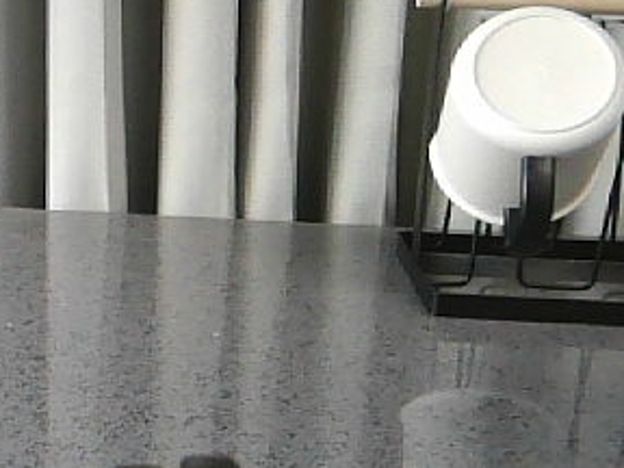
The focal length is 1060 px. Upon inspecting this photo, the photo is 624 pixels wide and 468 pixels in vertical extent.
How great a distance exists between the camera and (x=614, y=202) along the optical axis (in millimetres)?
695

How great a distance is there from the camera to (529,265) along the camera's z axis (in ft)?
2.278

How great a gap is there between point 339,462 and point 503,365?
0.477 feet

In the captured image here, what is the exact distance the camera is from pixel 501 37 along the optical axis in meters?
0.572

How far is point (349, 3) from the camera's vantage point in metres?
0.763

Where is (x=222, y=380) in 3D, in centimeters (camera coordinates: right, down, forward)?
(-4.2, 6.9, 50.0)

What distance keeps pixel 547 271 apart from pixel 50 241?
0.322m

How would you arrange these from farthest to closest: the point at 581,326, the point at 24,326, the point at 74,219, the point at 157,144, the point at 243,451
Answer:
the point at 157,144 > the point at 74,219 > the point at 581,326 > the point at 24,326 > the point at 243,451

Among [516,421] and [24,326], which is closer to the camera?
[516,421]

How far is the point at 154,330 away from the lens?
555 millimetres

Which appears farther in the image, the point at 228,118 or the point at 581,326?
the point at 228,118

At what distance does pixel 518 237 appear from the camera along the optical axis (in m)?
0.576

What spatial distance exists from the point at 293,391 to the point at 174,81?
344 millimetres

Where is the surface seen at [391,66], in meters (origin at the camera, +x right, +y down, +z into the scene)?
(0.055, -0.119, 0.770)

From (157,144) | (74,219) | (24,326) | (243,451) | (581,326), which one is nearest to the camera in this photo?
(243,451)

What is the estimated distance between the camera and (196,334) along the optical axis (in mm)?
556

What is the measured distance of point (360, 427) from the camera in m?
0.463

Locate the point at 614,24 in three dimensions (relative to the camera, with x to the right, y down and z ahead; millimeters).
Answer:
(176, -123, 658)

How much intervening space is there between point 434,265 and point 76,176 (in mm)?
277

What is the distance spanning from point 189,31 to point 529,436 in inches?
16.09

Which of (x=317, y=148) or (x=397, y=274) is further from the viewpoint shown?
(x=317, y=148)

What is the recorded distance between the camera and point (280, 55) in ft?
2.501

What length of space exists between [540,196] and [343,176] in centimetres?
25.1
